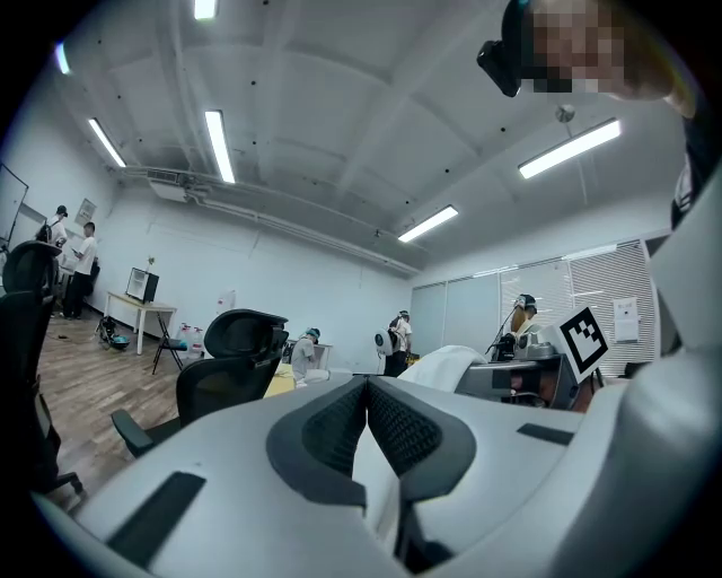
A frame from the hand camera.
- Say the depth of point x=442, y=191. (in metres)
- ~2.70m
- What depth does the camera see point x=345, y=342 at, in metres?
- ~3.78m
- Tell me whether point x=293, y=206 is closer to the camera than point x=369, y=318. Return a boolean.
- true
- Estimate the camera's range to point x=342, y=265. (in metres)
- ~3.99m
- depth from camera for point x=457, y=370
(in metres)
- ~0.16m
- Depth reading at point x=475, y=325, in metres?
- ~2.72m
